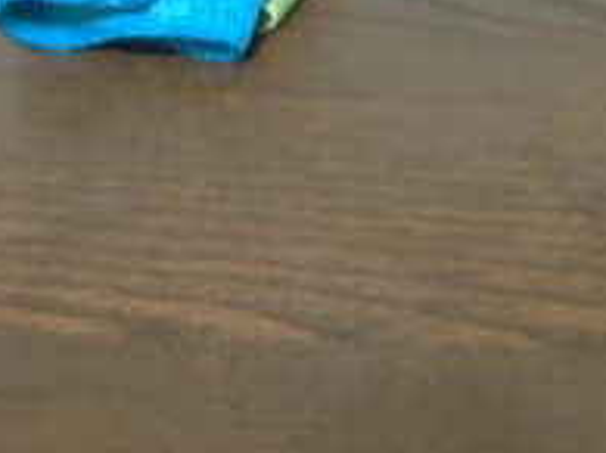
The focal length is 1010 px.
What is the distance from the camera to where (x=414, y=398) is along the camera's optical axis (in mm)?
312

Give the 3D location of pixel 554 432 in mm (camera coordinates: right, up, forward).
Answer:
(75, -62, 295)

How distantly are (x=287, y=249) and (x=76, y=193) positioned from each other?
0.287 ft

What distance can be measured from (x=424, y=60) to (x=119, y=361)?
209mm

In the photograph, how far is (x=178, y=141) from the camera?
1.402 ft

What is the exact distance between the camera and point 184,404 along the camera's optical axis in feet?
1.047

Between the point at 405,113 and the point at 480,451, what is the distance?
18.2cm

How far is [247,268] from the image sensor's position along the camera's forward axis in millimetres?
365

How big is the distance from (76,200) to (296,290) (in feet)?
0.323

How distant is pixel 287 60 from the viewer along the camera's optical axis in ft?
1.556

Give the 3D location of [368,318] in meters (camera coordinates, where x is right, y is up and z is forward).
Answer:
(0.023, -0.030, 0.340)

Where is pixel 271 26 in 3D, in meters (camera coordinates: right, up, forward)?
(-0.012, 0.094, 0.489)

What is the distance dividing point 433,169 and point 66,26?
18.0 cm

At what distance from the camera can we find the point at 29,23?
47.4cm

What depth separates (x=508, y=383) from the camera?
0.312 metres

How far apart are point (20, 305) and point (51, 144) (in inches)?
3.65

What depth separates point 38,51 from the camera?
0.488m

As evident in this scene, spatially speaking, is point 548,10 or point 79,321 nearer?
point 79,321

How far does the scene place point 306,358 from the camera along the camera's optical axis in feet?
1.080

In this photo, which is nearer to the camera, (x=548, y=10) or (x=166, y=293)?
(x=166, y=293)
